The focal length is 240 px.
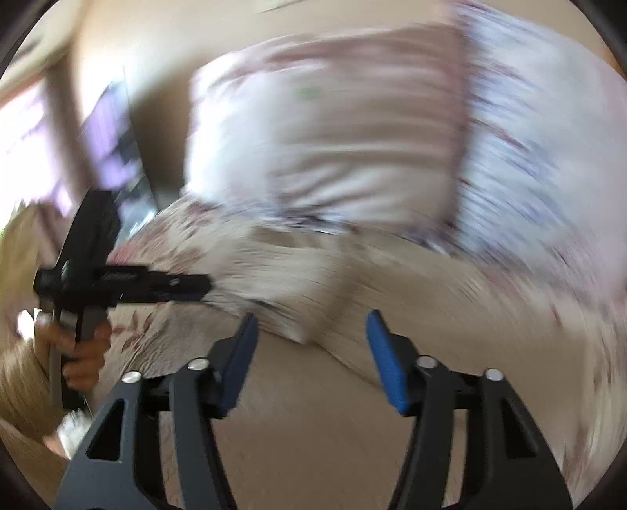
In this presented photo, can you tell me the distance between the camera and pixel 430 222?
303mm

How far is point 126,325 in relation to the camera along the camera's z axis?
0.873 feet

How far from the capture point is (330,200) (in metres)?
0.331

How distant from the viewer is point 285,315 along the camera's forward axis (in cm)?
24.3

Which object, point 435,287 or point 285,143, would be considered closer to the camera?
point 435,287

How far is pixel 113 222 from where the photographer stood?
199 mm

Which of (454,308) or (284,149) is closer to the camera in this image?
(454,308)

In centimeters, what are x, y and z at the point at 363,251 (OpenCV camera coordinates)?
(6.9, -0.6, 32.8)

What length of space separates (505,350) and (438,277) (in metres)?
0.129

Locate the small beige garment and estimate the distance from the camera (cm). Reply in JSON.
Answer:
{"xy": [298, 290], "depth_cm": 26.0}

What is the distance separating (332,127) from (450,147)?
0.521 ft

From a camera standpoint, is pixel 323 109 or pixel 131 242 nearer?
pixel 323 109

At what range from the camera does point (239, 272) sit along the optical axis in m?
0.301

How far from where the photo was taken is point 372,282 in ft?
0.944

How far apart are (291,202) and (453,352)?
11.70 inches

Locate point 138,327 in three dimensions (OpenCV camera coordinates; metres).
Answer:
(-0.245, 0.101, 0.263)

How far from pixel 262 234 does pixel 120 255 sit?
357mm

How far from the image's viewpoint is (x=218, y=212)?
48.8 centimetres
